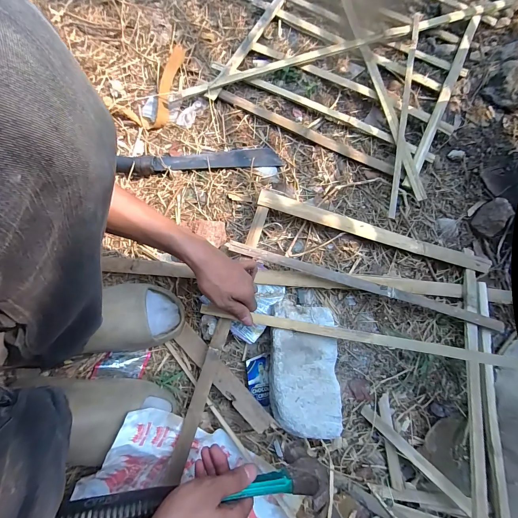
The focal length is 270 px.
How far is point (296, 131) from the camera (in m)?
0.567
